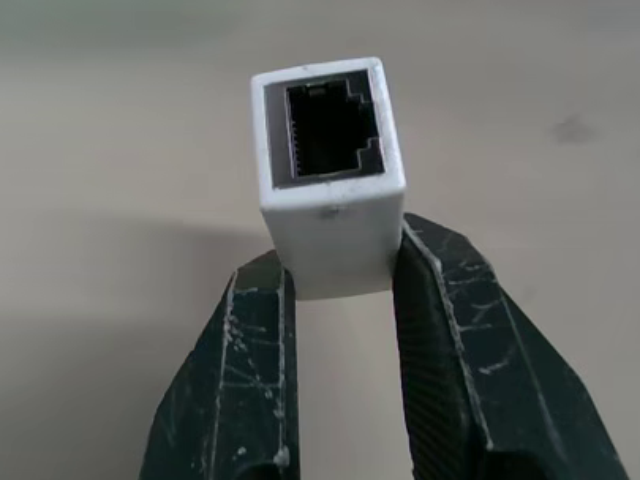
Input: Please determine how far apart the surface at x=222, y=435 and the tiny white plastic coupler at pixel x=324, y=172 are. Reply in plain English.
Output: The distance separating the surface at x=222, y=435 and the tiny white plastic coupler at pixel x=324, y=172 is roughly 0.038 metres.
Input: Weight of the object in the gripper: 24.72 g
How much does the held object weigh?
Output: The held object weighs 24.72 g.
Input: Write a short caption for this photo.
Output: A robot gripper holds a small white network coupler above a plain, pale surface.
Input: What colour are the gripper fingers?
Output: Dark, nearly black
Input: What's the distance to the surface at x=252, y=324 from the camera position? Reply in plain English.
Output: Measured from the camera, the surface at x=252, y=324 is 0.074 metres away.
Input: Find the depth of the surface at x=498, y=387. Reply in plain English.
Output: The camera is separated from the surface at x=498, y=387 by 0.062 metres.
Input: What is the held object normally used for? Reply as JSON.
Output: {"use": "connecting network cables"}
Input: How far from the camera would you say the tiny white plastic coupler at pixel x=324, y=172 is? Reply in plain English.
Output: The tiny white plastic coupler at pixel x=324, y=172 appears at a camera distance of 0.083 metres.
